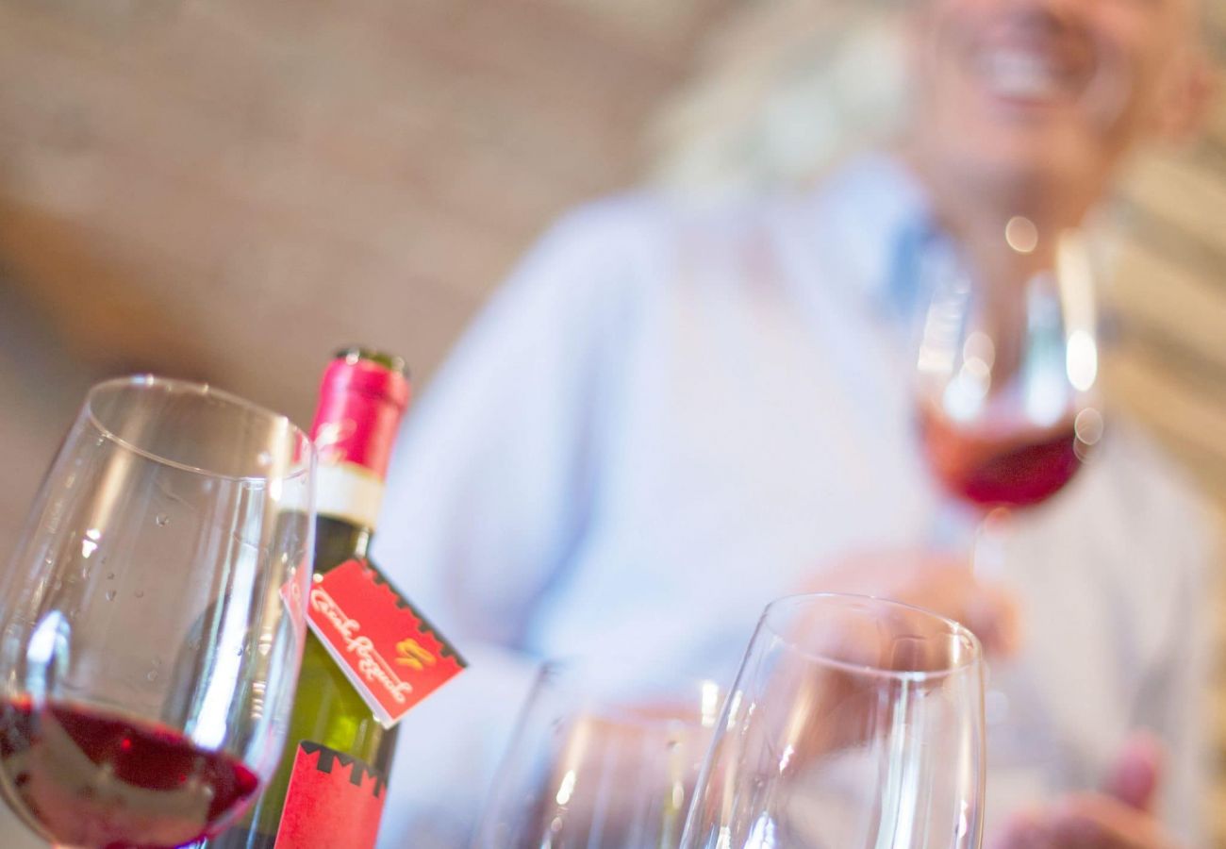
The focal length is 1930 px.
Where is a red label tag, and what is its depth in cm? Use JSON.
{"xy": [379, 640], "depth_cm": 52.9}
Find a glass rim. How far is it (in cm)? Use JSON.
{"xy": [199, 392], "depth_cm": 51.2}
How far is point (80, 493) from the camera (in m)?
0.489
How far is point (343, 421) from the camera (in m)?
0.549
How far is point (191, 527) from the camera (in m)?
0.488
